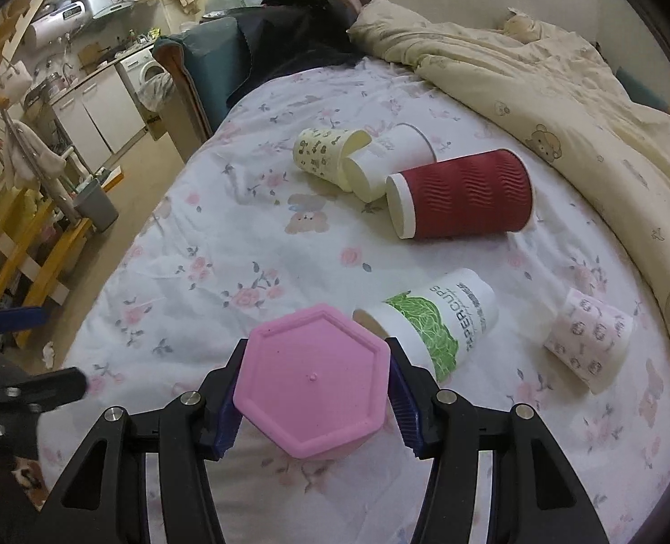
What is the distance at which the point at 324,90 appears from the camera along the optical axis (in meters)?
0.46

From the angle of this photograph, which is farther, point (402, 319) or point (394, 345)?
point (402, 319)

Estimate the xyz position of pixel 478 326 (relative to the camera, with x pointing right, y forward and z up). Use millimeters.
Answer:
(88, 151, -33)

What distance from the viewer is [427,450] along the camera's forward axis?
0.06 metres

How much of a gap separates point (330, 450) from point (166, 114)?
37.63 inches

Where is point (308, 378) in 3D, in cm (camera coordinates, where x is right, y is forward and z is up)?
(-0.8, 8.1, -3.3)

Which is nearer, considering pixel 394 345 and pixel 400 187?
pixel 394 345

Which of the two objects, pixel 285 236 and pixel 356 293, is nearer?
pixel 356 293

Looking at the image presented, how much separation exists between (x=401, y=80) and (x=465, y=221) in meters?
0.46

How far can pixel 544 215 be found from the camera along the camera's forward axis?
24.8 cm

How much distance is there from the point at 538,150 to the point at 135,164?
7.180 feet

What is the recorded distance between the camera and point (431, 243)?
246 mm

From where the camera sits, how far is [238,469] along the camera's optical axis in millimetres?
150

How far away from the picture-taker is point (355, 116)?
0.38m

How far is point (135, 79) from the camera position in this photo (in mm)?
1517

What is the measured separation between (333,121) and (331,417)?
1.336 ft

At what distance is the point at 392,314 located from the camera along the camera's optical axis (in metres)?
0.15

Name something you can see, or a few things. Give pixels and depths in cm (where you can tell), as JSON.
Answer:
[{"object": "white cup", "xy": [388, 162], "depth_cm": 24.5}, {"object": "pink hexagonal cup", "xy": [310, 379], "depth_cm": 8.0}, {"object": "cream patterned cup", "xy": [328, 154], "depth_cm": 25.8}, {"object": "green-printed paper cup", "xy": [437, 321], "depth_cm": 14.3}, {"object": "red ribbed cup", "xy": [460, 197], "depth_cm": 20.9}, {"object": "small pink-patterned cup", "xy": [591, 339]}]
